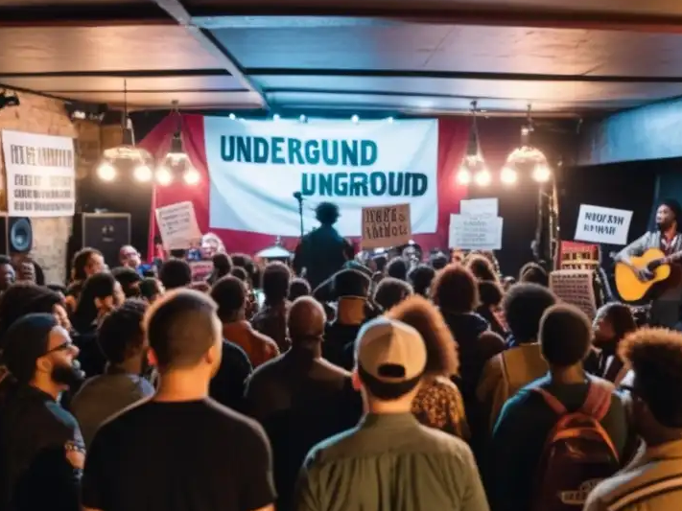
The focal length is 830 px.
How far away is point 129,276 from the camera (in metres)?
6.61

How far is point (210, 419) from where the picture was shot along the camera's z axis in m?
2.45

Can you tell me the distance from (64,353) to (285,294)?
2488mm

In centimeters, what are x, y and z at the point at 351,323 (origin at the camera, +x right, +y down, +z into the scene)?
(6, 41, 496)

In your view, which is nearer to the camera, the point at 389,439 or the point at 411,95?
the point at 389,439

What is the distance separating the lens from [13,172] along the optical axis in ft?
31.8

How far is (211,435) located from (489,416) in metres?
1.99

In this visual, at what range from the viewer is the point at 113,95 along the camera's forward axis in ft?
33.7

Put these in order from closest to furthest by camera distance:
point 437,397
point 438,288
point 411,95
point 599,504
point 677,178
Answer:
point 599,504 < point 437,397 < point 438,288 < point 411,95 < point 677,178

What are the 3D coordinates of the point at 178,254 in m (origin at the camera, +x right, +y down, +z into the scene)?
(-2.13, -0.01, 11.08)

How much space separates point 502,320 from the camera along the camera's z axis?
613cm

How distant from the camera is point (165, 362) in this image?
249 cm

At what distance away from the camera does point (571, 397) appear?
10.4 ft

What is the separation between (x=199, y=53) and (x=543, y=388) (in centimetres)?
488

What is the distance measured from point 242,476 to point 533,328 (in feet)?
6.99

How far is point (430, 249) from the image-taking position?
1201cm

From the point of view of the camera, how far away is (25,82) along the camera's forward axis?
9.16m

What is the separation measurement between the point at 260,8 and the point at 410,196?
6.70 meters

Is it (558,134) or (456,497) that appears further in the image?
(558,134)

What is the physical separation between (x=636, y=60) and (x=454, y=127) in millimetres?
5115

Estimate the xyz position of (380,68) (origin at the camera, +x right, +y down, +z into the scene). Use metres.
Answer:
(0.37, -1.75, 7.79)

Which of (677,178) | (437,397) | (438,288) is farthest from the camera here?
(677,178)

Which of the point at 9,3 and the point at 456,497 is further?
the point at 9,3
